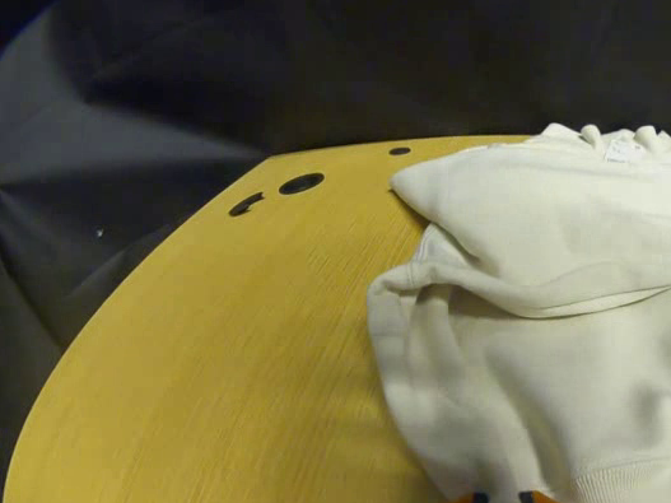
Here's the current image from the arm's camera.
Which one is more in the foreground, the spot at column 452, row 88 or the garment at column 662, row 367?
garment at column 662, row 367
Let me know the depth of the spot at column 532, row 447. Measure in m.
0.134
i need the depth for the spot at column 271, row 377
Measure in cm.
22.5
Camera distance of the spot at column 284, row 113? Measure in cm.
55.2
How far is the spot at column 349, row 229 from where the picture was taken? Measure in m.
0.349
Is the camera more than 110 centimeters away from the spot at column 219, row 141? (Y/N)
N
